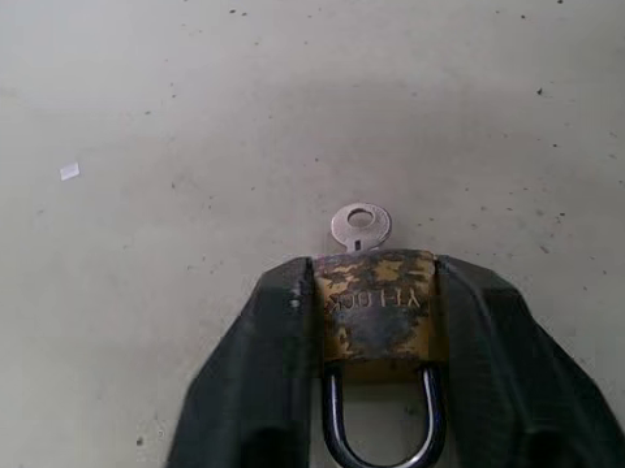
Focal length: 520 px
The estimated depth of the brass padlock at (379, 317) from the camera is nine centimetres.
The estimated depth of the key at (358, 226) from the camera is eleven centimetres.
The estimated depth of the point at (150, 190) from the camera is twelve centimetres.
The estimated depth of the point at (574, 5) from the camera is fifteen centimetres.
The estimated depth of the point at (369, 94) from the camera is fourteen centimetres.
